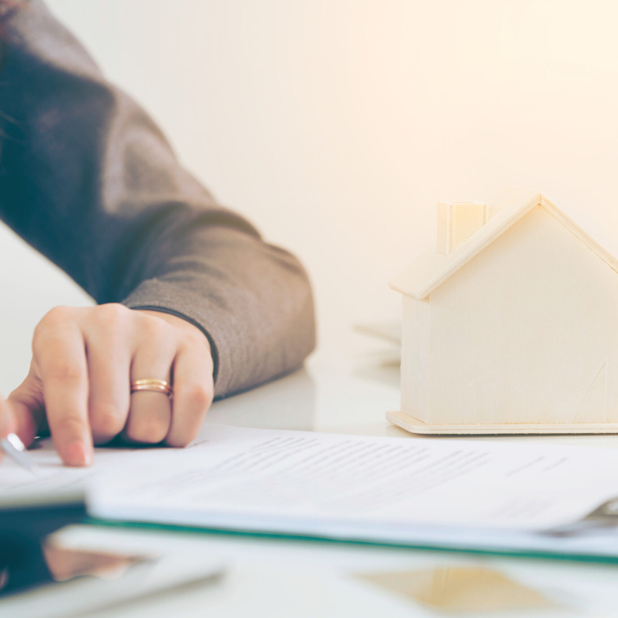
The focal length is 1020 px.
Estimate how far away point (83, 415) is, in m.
0.449
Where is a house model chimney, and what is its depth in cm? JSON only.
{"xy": [458, 222], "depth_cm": 51.1}
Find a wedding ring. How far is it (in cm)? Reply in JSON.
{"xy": [152, 386], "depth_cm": 47.5}
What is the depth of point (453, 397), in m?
0.509
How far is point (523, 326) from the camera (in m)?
0.507
